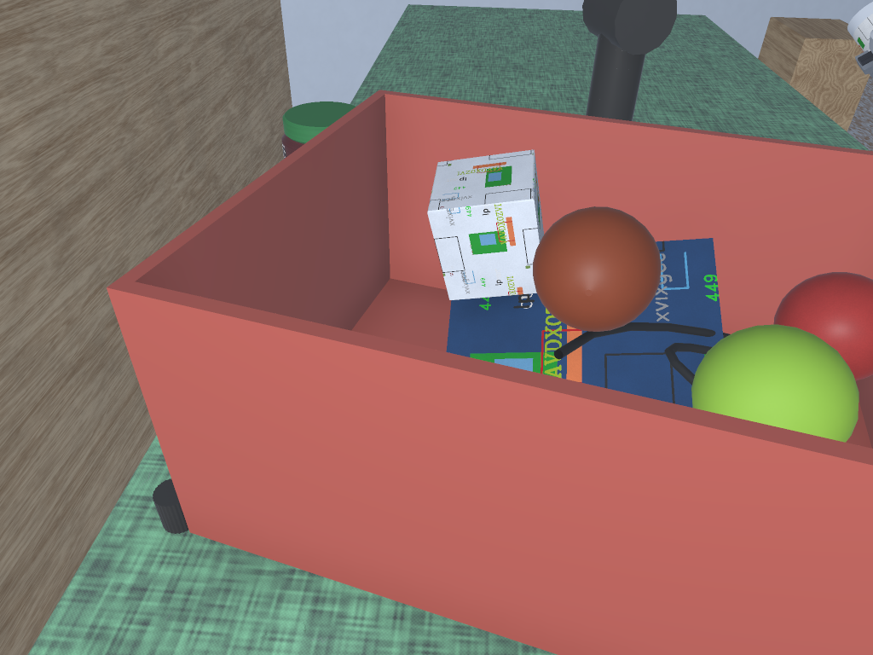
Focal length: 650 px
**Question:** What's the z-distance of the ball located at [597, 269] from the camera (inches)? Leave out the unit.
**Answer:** 12.4

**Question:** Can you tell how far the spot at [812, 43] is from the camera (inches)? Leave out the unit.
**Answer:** 94.0

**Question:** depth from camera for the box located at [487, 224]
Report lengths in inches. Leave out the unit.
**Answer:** 16.1

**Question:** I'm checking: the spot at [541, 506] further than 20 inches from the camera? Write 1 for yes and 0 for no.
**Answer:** 0

